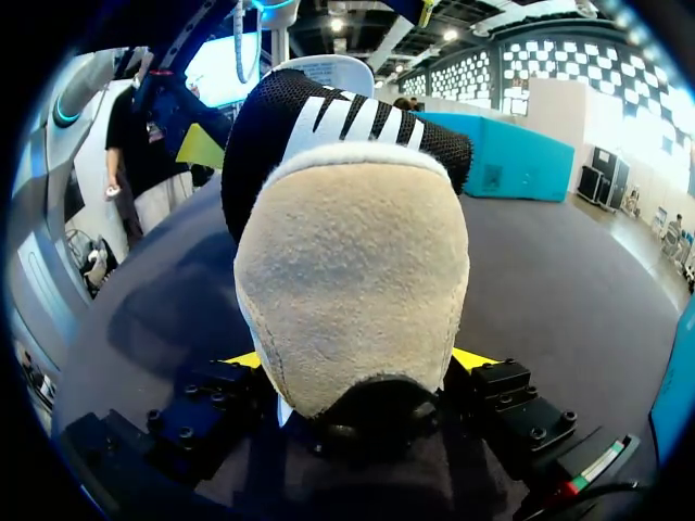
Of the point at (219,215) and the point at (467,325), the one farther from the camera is the point at (219,215).
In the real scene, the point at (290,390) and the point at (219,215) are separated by 0.375 metres, point to point.
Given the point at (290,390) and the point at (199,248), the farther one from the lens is the point at (199,248).
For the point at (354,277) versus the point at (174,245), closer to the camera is the point at (354,277).
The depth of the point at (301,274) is 0.051 metres.
